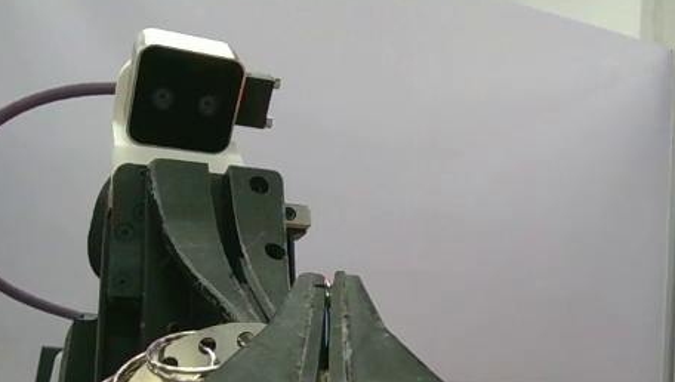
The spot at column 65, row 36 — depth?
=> 73.3 cm.
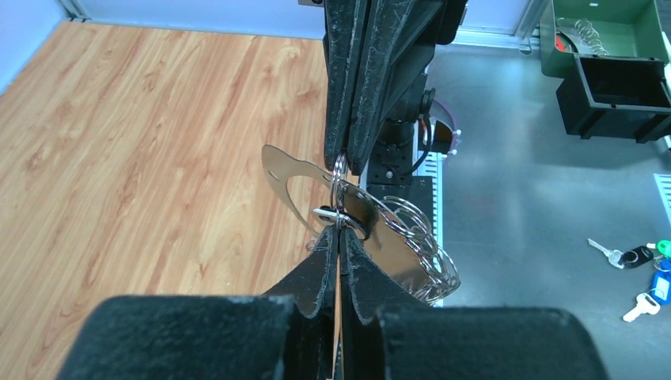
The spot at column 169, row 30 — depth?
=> 73.8 cm.
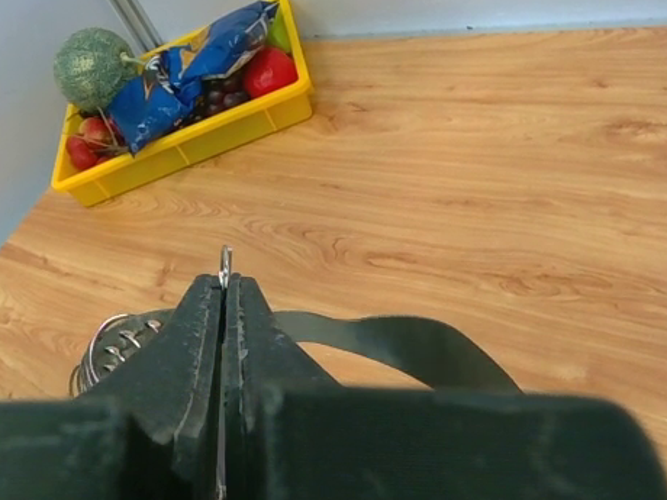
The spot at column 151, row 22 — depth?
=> 105.2 cm.
